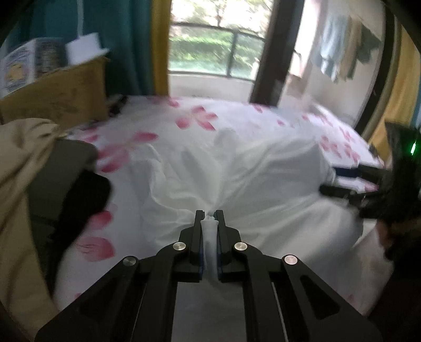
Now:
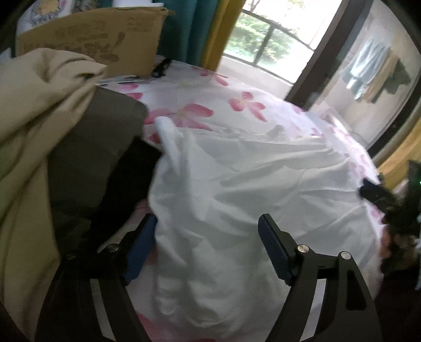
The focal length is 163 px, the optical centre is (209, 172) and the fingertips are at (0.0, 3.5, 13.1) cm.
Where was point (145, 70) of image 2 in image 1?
[101, 113]
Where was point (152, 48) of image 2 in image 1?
[100, 94]
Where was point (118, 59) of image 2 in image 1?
[77, 110]
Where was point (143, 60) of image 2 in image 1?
[96, 105]
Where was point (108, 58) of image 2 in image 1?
[70, 111]
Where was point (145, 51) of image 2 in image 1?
[95, 98]
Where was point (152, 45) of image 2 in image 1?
[100, 92]
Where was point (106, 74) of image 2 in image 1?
[70, 125]
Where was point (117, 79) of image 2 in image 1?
[81, 126]
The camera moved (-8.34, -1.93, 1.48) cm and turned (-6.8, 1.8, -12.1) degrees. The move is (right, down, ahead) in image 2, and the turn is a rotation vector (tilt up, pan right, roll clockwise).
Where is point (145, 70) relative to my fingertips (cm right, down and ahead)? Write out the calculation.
Match in image 1: (101, 113)
Lens distortion: too large to triangulate
Estimated depth ≈ 21.3 cm
Right of the camera ≈ -10.3 cm
Down from the camera ≈ -16.7 cm
From the fingertips = (right, down, depth) − fingertips = (-10.3, -16.7, 21.3) − (0.0, 3.5, 13.1) = (-10.3, -20.2, 8.2) cm
Is that point where the fingertips would close? no
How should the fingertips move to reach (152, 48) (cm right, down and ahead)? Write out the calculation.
Match in image 1: (100, 94)
Lens distortion: too large to triangulate
Estimated depth ≈ 18.3 cm
Right of the camera ≈ -8.7 cm
Down from the camera ≈ -19.0 cm
From the fingertips = (right, down, depth) − fingertips = (-8.7, -19.0, 18.3) − (0.0, 3.5, 13.1) = (-8.7, -22.5, 5.2) cm
Is that point where the fingertips would close? no
